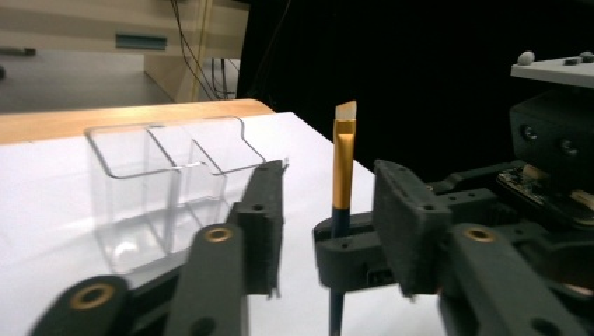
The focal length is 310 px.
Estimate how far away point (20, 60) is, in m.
1.569
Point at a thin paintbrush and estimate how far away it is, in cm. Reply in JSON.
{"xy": [343, 213], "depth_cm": 12.0}
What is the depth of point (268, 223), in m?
0.073
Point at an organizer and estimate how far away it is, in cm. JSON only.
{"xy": [171, 168], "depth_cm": 20.7}
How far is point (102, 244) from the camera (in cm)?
24.6
